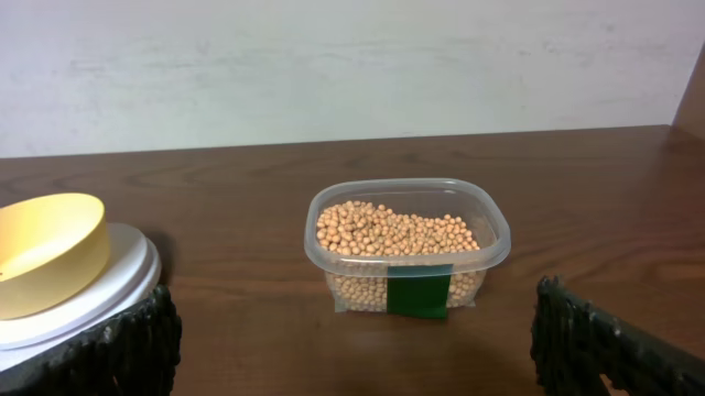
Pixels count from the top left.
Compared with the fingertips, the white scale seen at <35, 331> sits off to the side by twenty-three centimetres left.
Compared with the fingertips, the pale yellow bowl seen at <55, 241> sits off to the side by twenty-seven centimetres left.
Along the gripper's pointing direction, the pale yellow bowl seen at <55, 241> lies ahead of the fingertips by twenty centimetres.
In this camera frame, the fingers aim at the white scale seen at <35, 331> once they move down.
